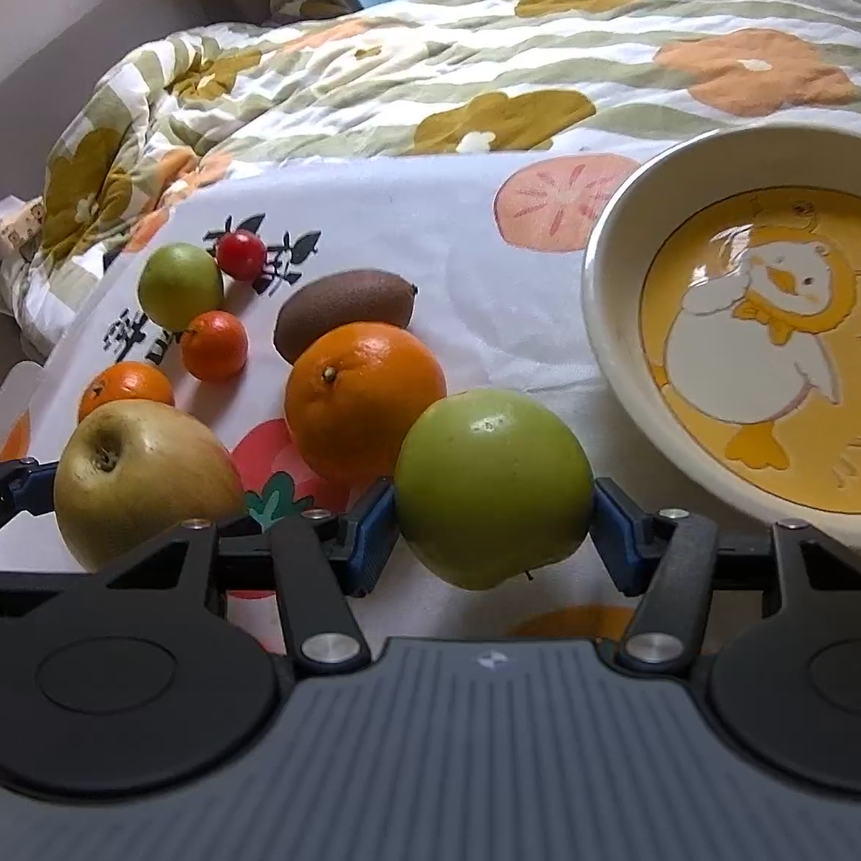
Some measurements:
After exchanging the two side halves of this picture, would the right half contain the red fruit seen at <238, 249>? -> yes
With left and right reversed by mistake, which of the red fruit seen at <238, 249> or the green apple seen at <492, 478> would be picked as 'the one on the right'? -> the red fruit
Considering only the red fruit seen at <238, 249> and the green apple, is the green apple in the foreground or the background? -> the foreground
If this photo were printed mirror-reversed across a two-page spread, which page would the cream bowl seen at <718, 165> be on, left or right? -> left
